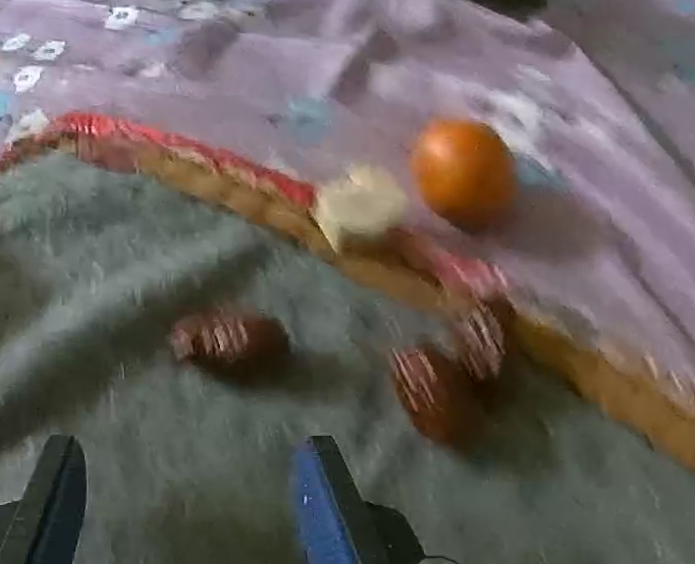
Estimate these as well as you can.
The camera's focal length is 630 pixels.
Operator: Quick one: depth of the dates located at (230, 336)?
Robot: That's 16.3 cm.
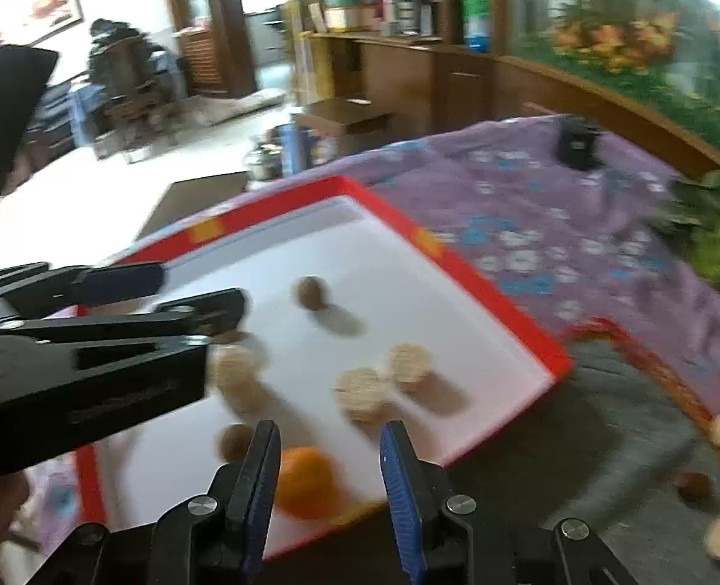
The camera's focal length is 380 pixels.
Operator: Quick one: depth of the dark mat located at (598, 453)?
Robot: That's 17.2 cm.
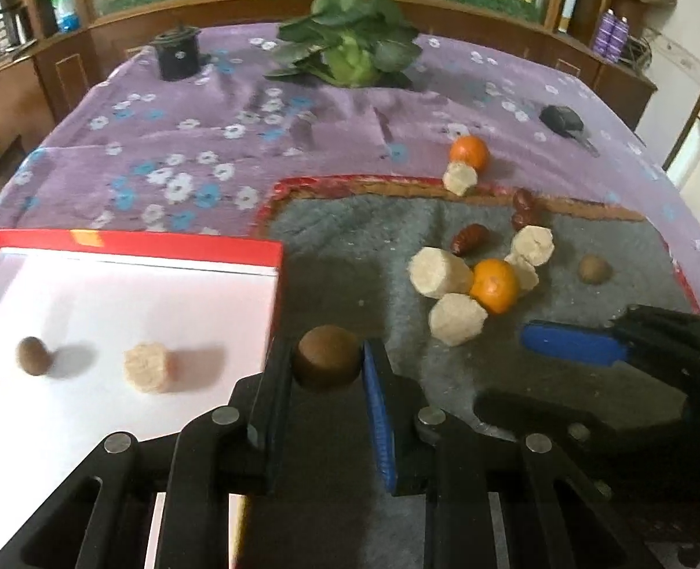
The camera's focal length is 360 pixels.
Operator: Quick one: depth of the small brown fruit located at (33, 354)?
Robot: That's 13.3 cm.
